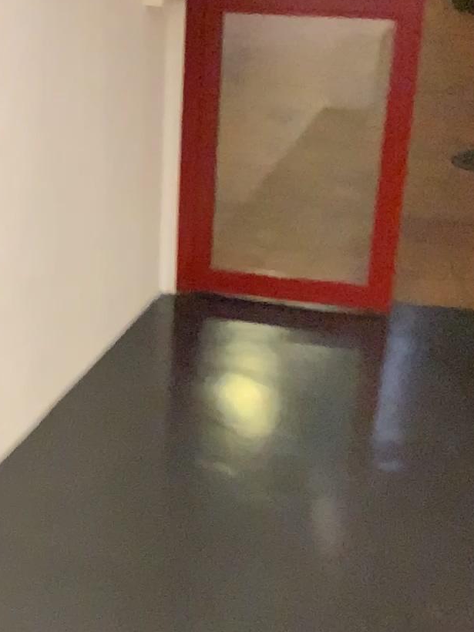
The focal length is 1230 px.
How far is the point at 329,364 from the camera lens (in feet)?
13.3

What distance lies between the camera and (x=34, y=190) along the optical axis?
332 centimetres

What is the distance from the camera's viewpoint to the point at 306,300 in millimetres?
4533

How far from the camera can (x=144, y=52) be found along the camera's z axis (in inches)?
165

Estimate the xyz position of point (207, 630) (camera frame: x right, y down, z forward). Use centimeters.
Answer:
(-6, 67, 260)

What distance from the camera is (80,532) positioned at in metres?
2.96

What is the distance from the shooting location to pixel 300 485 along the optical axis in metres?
3.27

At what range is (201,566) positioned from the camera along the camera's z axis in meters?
2.85

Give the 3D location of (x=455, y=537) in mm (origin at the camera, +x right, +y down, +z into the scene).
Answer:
(534, 542, 3055)

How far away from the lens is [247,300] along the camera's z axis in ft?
14.9

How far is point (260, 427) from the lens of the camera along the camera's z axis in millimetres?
3593
